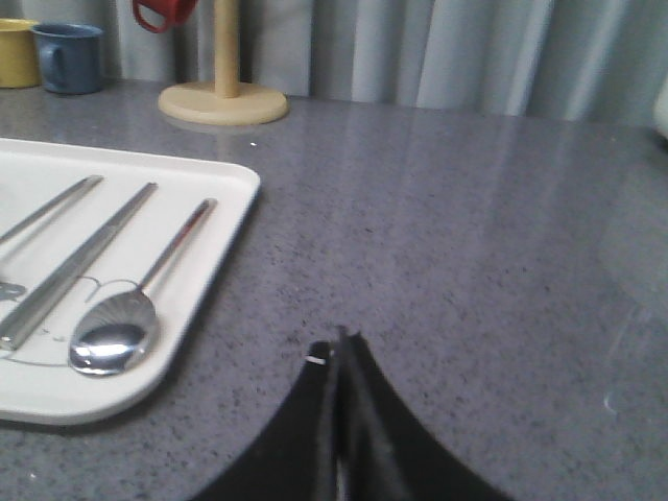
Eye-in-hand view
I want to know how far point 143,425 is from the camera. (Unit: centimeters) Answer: 21.4 centimeters, roughly.
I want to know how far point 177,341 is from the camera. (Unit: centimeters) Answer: 24.1 centimeters, roughly.
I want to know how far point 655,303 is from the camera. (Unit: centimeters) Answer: 32.2 centimeters, roughly.
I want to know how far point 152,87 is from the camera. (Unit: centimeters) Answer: 66.5 centimeters, roughly.
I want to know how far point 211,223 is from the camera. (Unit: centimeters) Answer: 36.2 centimeters, roughly.
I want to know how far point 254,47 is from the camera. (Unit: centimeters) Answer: 66.9 centimeters, roughly.
